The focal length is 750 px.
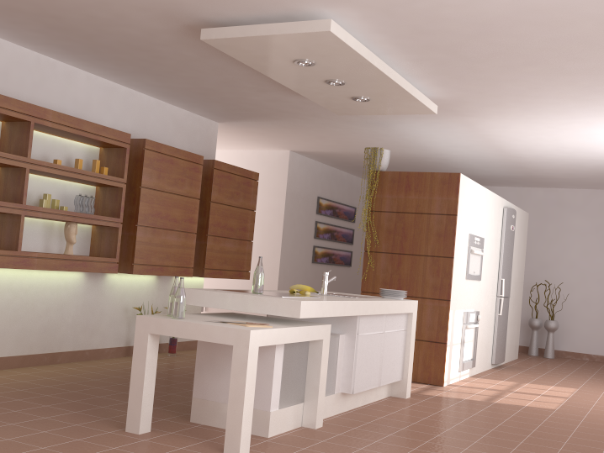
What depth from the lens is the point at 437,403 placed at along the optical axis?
19.4 ft

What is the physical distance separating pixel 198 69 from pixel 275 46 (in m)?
1.45

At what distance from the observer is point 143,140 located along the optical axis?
6.61 m

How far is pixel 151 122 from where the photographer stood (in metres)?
7.24

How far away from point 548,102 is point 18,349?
184 inches

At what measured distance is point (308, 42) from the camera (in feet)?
15.0

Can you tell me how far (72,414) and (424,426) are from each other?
225 centimetres

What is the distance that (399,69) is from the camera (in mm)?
5480

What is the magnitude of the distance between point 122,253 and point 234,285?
348 centimetres

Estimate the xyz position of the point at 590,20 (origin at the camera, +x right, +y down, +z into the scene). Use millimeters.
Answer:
(1604, -1147, 4149)

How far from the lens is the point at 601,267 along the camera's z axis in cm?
1074

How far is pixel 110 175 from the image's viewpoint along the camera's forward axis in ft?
21.1

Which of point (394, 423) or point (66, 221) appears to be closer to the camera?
point (394, 423)

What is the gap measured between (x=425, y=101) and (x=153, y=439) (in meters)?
3.39

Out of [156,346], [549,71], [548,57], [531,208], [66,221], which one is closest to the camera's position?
[156,346]

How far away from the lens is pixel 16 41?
5.68m

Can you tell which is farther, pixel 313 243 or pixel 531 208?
pixel 531 208

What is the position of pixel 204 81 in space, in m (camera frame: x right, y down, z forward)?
(-0.83, -1.24, 6.42)

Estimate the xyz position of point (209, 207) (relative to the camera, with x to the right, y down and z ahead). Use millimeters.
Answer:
(-940, -195, 7564)

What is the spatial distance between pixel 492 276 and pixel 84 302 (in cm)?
449

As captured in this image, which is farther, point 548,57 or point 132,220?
point 132,220

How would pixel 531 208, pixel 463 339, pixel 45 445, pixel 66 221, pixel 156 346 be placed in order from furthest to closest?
pixel 531 208, pixel 463 339, pixel 66 221, pixel 156 346, pixel 45 445

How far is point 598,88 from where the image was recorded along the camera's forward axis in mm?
5507
